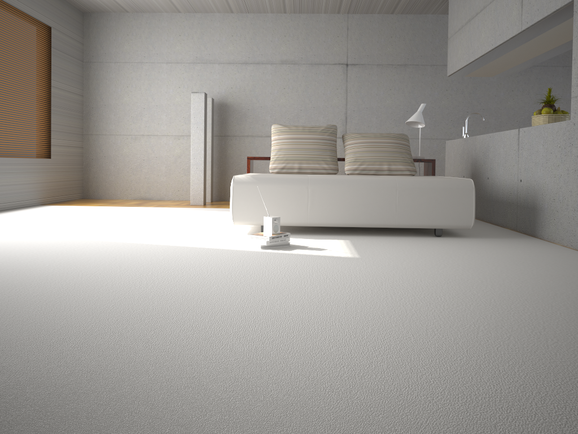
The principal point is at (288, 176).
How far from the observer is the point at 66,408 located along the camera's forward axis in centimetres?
126

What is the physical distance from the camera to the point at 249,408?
4.18 feet

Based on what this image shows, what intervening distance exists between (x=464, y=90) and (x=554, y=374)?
7.37 metres

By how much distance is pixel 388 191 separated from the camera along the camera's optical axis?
437cm

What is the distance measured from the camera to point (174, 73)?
839cm

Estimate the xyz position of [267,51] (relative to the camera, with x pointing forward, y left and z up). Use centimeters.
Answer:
(834, 35, 210)

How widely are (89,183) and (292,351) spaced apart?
7.62m

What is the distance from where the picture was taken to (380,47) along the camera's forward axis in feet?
27.2

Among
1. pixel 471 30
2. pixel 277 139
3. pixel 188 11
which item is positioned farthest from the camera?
pixel 188 11

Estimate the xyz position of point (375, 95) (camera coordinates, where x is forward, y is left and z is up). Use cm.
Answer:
(831, -143, 136)

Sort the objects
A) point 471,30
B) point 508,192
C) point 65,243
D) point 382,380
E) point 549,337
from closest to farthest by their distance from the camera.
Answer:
1. point 382,380
2. point 549,337
3. point 65,243
4. point 508,192
5. point 471,30

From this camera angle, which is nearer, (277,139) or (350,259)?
(350,259)

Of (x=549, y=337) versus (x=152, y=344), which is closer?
(x=152, y=344)

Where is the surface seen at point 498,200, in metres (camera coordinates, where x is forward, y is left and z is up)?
(5.41, -2.27, -0.26)

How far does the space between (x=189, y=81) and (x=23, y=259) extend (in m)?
5.63

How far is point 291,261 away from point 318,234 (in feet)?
4.33

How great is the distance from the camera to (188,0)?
305 inches

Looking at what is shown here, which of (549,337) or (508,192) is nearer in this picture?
(549,337)

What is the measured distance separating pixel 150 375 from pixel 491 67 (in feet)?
21.0

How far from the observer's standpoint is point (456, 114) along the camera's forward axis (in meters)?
8.28

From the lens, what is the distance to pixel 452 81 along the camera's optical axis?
827 cm

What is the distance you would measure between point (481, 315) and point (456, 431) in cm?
102

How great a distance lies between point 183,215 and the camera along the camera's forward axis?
5976 mm
